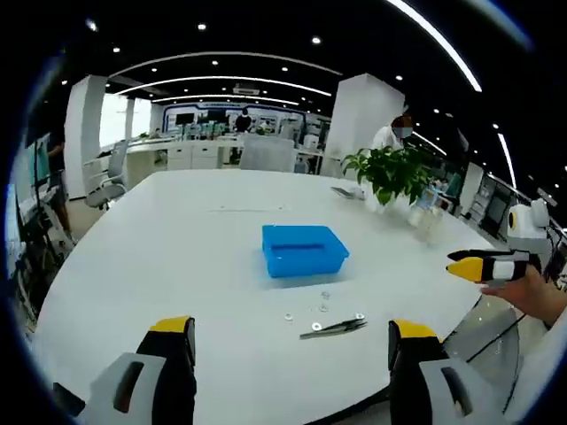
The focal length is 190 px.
Input: Looking at this photo, what's the depth of the spot at (198, 370)? Use cm.
Output: 16.5 centimeters.
Input: Looking at this photo, what's the depth of the spot at (171, 156)? Use cm.
Output: 203.8 centimeters.
Input: Looking at this photo, what's the depth of the spot at (375, 84)? Use cm.
Output: 215.9 centimeters.
Input: Looking at this photo, what's the depth of the spot at (356, 317)? Use cm.
Output: 29.6 centimeters.
Input: Looking at this photo, what's the depth of the spot at (239, 336)? Use cm.
Output: 23.0 centimeters.
